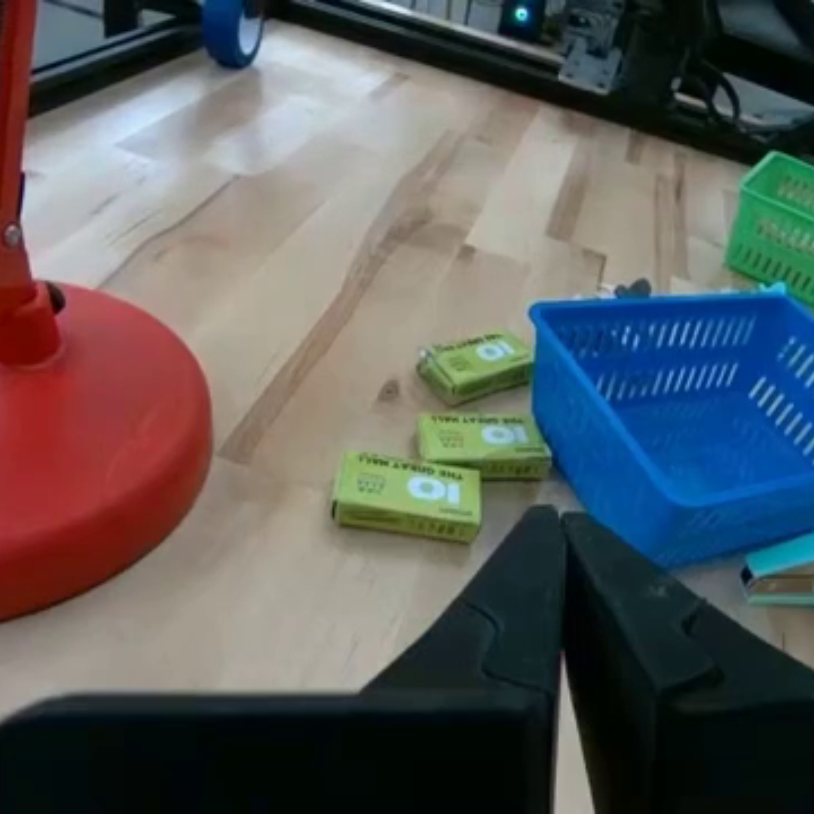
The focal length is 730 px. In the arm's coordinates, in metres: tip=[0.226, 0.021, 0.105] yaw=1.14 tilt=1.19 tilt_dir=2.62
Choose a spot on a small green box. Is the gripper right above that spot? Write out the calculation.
Small green box: pixel (399, 496)
Spot straight below the gripper: below the image
Offset right in the image ~ -0.016 m
Offset up in the image ~ 0.131 m
Image right, in the arm's axes = (cos(yaw), sin(yaw)) = (cos(1.14), sin(1.14)) = (0.418, 0.909)
Image up, in the arm's axes = (-sin(yaw), cos(yaw)) = (-0.909, 0.418)
Move = offset right * image right + offset up * image up = -0.016 * (0.418, 0.909) + 0.131 * (-0.909, 0.418) = (-0.126, 0.040) m
Goal = tip + move = (0.226, 0.021) + (-0.126, 0.040) = (0.100, 0.061) m
Distance to move = sqrt((-0.126)**2 + 0.040**2) = 0.132 m
Lined up (within 0.02 m)? 0.132 >= 0.02, so no
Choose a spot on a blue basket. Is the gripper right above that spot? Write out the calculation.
Blue basket: pixel (720, 419)
Spot straight below the gripper: below the image
Offset right in the image ~ 0.153 m
Offset up in the image ~ 0.228 m
Image right, in the arm's axes = (cos(yaw), sin(yaw)) = (cos(1.14), sin(1.14)) = (0.418, 0.909)
Image up, in the arm's axes = (-sin(yaw), cos(yaw)) = (-0.909, 0.418)
Move = offset right * image right + offset up * image up = 0.153 * (0.418, 0.909) + 0.228 * (-0.909, 0.418) = (-0.143, 0.234) m
Goal = tip + move = (0.226, 0.021) + (-0.143, 0.234) = (0.083, 0.255) m
Distance to move = sqrt((-0.143)**2 + 0.234**2) = 0.274 m
Lined up (within 0.02 m)? 0.274 >= 0.02, so no
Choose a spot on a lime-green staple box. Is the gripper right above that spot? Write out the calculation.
Lime-green staple box: pixel (478, 365)
Spot straight below the gripper: below the image
Offset right in the image ~ 0.015 m
Offset up in the image ~ 0.221 m
Image right, in the arm's axes = (cos(yaw), sin(yaw)) = (cos(1.14), sin(1.14)) = (0.418, 0.909)
Image up, in the arm's axes = (-sin(yaw), cos(yaw)) = (-0.909, 0.418)
Move = offset right * image right + offset up * image up = 0.015 * (0.418, 0.909) + 0.221 * (-0.909, 0.418) = (-0.195, 0.106) m
Goal = tip + move = (0.226, 0.021) + (-0.195, 0.106) = (0.031, 0.127) m
Distance to move = sqrt((-0.195)**2 + 0.106**2) = 0.222 m
Lined up (within 0.02 m)? 0.222 >= 0.02, so no
